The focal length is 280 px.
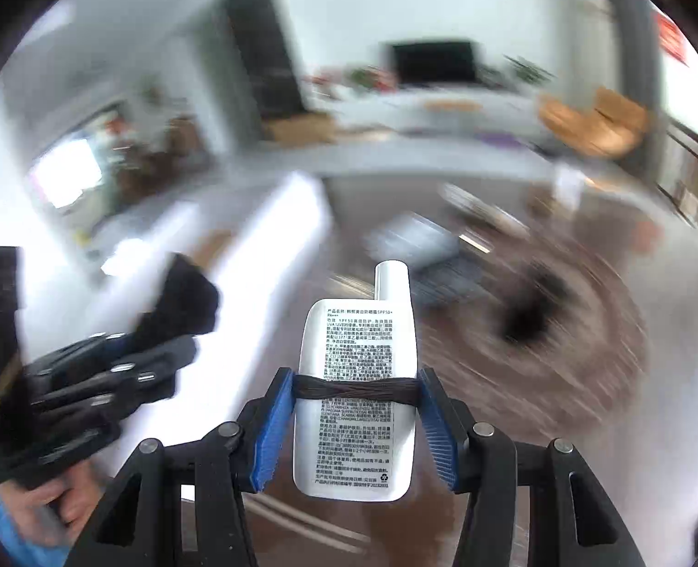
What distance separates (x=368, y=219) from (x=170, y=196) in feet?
12.01

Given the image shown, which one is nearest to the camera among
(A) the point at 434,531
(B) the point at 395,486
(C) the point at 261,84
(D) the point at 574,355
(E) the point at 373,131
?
(B) the point at 395,486

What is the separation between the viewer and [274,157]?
2827mm

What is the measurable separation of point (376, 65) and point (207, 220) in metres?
2.78

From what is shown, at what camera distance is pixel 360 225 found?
0.46 m

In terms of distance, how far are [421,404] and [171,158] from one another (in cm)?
459.6

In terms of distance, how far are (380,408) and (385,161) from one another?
2.22 metres

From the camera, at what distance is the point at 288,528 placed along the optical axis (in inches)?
6.65

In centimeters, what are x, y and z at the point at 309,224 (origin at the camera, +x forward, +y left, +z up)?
(49.4, 7.0, 10.5)

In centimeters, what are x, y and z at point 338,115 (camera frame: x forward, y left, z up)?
(272.6, 12.3, 185.5)

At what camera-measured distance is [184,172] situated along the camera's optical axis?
11.515ft

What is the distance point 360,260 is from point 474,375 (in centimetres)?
21.7

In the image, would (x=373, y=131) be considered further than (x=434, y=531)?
Yes

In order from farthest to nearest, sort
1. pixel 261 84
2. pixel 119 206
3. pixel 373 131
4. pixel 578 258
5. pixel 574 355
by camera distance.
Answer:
pixel 119 206, pixel 261 84, pixel 373 131, pixel 578 258, pixel 574 355

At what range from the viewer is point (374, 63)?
227.6 centimetres

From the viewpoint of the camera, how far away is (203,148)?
132.14 inches

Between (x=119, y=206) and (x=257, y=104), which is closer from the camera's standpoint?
(x=257, y=104)

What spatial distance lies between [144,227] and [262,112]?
202.1 centimetres

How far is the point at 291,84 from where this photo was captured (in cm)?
268.3

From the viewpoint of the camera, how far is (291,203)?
434mm

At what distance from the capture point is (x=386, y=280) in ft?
0.47

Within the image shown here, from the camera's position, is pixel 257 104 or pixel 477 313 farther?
pixel 257 104

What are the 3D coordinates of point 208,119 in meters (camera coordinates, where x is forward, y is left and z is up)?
(3.103, 1.927, 2.297)
